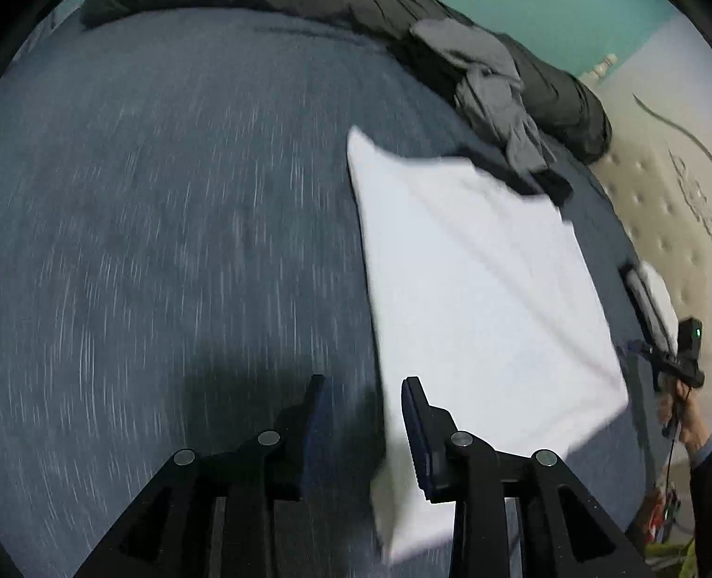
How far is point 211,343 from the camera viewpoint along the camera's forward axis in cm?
14.2

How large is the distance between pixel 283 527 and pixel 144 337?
13.0 centimetres

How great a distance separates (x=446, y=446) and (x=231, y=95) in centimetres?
33.7

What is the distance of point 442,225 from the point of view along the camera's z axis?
0.249 metres

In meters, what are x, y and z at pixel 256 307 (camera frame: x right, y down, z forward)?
(-0.058, 0.010, 0.163)

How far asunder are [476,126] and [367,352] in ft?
1.604

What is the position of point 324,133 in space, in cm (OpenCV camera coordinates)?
(-3.1, -15.5, 25.9)

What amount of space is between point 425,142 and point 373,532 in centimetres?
41.5

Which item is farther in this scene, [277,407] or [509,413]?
[509,413]

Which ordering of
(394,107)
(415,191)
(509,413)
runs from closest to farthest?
(509,413), (415,191), (394,107)

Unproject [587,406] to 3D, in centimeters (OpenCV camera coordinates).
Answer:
(29.7, 14.5, 26.2)

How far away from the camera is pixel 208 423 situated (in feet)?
0.407

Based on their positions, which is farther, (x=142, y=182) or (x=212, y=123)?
(x=212, y=123)

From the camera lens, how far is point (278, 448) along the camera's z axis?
68 millimetres

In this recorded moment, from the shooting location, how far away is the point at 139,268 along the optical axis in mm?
139

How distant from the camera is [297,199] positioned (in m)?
0.210

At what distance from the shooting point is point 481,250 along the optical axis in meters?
0.262

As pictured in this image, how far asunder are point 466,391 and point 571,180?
847 mm

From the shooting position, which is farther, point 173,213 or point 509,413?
point 509,413

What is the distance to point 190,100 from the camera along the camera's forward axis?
0.698 ft

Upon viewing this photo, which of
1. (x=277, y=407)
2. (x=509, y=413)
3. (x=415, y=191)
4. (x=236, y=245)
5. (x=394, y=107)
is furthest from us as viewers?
(x=394, y=107)

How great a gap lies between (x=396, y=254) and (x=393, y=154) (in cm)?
14.6

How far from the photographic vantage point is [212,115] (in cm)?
21.4
